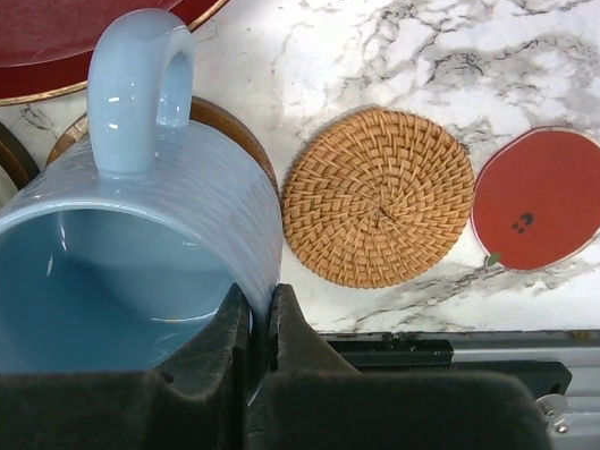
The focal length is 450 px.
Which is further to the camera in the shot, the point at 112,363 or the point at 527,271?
the point at 527,271

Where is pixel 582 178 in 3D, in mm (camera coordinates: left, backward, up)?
(-151, -241, 25)

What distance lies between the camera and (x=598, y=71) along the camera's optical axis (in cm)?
21.6

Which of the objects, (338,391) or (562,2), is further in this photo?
(562,2)

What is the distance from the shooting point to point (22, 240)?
0.137 metres

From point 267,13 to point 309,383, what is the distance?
0.592 ft

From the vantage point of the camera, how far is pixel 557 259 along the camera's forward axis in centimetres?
26.5

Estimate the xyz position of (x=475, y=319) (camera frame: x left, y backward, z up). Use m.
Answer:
(-0.110, -0.280, -0.059)

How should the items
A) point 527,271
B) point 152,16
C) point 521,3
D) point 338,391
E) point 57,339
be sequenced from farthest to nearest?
1. point 527,271
2. point 521,3
3. point 57,339
4. point 152,16
5. point 338,391

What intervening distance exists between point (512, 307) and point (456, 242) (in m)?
0.069

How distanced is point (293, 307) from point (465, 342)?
209 millimetres

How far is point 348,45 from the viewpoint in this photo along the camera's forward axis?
0.641 feet

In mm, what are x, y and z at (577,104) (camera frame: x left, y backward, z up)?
(-137, -222, 59)

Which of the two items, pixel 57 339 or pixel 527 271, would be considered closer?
pixel 57 339

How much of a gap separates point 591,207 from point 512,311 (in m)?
0.076

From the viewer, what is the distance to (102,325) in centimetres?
16.9

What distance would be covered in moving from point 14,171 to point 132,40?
0.112 metres

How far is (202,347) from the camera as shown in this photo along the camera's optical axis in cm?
9.1

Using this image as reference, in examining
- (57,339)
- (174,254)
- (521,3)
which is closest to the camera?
(57,339)

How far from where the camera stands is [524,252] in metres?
0.260

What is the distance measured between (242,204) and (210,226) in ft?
0.082

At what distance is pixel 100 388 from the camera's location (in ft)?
0.110

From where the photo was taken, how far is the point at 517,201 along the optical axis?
0.243 meters
